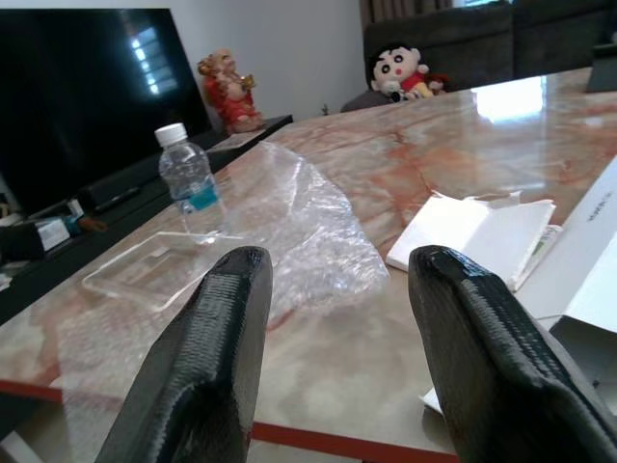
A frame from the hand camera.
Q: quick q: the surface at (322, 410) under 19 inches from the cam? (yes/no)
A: Yes
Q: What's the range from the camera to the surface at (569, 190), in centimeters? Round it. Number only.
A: 37
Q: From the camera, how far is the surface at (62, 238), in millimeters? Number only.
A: 1131
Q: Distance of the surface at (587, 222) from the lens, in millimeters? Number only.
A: 269
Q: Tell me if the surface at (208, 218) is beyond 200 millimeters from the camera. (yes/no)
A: Yes
